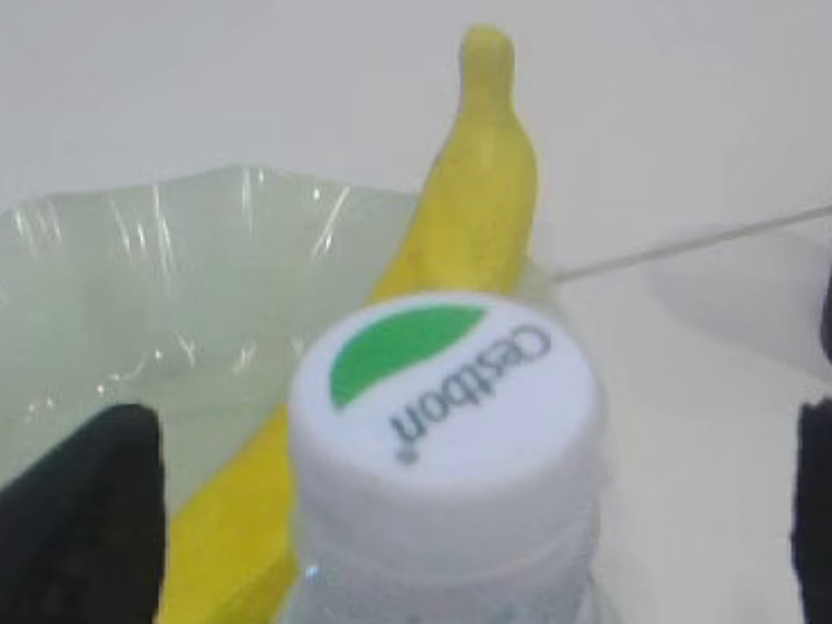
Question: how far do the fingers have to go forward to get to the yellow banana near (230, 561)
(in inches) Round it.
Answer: 5 in

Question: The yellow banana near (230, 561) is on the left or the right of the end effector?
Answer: Left

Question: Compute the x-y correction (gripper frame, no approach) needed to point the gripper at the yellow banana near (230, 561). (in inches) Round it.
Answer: 2 in to the left, then 4 in down

